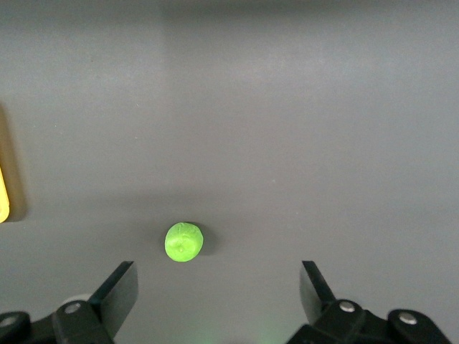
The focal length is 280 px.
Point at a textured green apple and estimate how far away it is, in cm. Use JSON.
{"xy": [183, 241], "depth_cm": 53.8}
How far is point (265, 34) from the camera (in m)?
0.51
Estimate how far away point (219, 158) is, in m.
0.56
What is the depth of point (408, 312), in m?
0.10
